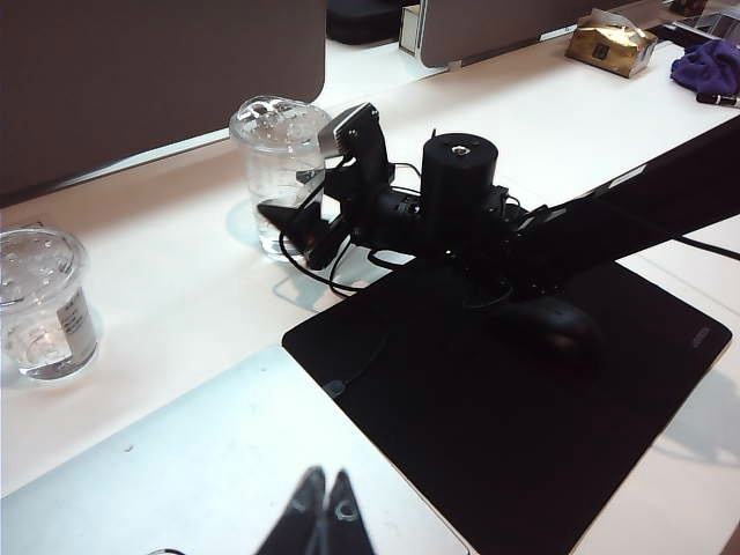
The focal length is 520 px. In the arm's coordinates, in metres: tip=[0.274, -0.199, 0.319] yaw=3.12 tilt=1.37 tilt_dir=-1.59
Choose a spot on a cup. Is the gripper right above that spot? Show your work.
Cup: at (50, 340)
Spot straight below the gripper: below the image
Offset right in the image ≈ -0.239 m
Offset up in the image ≈ 0.224 m
Image right, in the arm's axes = (cos(yaw), sin(yaw)) = (cos(3.12), sin(3.12)) = (-1.000, 0.022)
Image up, in the arm's axes = (-sin(yaw), cos(yaw)) = (-0.022, -1.000)
Move = offset right × image right + offset up × image up = -0.239 × (-1.000, 0.022) + 0.224 × (-0.022, -1.000) = (0.234, -0.229) m
New position = tip + move = (0.274, -0.199) + (0.234, -0.229) = (0.508, -0.428) m
Distance to move = √(0.234² + (-0.229)²) = 0.327 m
Lined up (within 0.02 m)? 0.327 ≥ 0.02, so no
